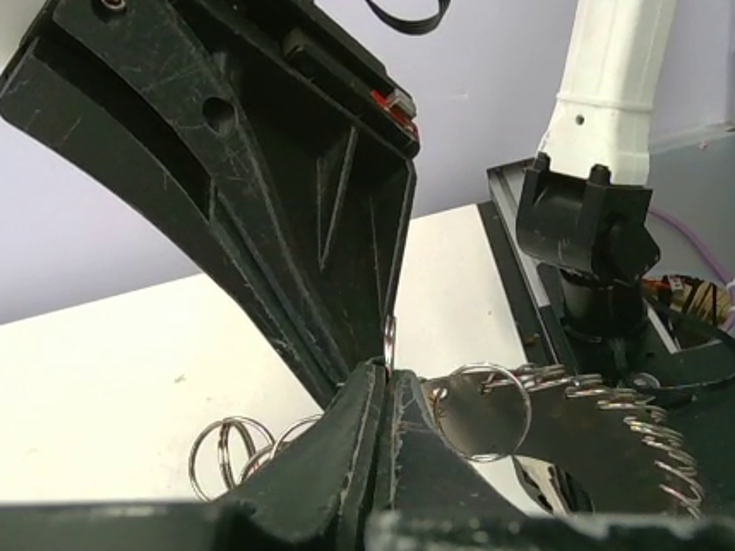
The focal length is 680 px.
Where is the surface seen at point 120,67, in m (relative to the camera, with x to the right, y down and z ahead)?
(-0.058, -0.049, 0.165)

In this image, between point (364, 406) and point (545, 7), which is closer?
point (364, 406)

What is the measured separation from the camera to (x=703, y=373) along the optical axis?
0.472 m

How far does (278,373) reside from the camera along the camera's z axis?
612mm

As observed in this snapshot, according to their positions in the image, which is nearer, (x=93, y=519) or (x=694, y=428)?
(x=93, y=519)

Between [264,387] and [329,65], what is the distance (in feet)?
1.472

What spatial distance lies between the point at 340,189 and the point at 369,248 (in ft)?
0.064

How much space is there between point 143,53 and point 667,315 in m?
0.475

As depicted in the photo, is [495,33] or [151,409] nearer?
[151,409]

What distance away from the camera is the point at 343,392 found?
0.408 feet

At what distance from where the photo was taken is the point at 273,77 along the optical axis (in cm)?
18.1

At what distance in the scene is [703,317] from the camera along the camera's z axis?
1.719 ft

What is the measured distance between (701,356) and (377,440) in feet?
1.513

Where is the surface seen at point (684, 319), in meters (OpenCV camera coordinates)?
(0.250, 0.034, 0.514)

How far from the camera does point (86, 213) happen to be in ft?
2.651

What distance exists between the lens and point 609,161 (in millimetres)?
429

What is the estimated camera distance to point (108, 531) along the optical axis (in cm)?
3.3
